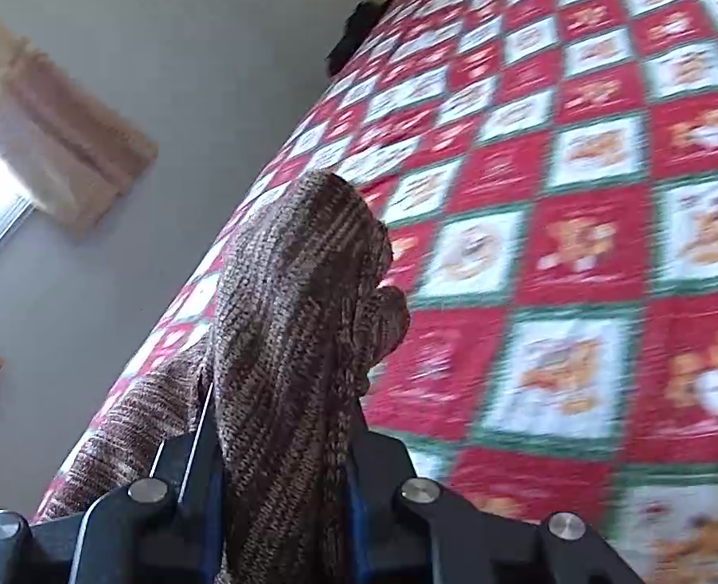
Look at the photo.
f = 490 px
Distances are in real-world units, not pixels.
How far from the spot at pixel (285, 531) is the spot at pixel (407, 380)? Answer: Approximately 26.6 cm.
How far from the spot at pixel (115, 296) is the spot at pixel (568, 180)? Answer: Approximately 134.8 cm.
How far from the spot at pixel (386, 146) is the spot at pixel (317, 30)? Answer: Approximately 153.2 cm.
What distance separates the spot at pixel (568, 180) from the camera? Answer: I'd say 35.4 cm.
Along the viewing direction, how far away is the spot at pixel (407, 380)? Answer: Approximately 34.2 cm.
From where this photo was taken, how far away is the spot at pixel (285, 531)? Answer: I'd estimate 8.1 cm.
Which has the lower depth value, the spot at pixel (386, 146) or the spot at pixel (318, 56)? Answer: The spot at pixel (386, 146) is closest.
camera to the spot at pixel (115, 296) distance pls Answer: Roughly 135.2 cm.
